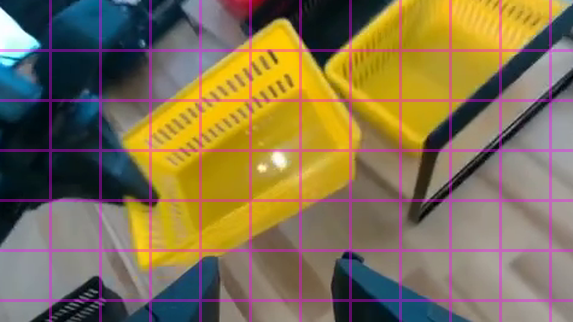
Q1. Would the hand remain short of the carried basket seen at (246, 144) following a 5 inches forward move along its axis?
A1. yep

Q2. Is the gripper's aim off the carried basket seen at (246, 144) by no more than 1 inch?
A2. yep

